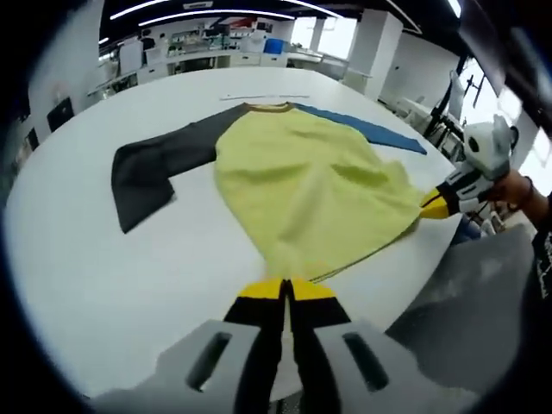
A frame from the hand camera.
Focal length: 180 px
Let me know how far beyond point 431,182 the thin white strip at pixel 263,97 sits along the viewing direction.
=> About 12.7 cm.
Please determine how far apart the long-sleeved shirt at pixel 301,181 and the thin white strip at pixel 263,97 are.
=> About 36.8 cm.
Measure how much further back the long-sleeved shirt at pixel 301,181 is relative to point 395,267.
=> About 5.7 cm.
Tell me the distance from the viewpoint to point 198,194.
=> About 21.1 cm.
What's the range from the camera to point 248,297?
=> About 9.0 cm.
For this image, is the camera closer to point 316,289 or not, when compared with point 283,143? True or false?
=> True.
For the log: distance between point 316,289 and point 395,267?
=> About 15.3 cm.
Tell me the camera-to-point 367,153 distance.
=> About 31.1 cm.
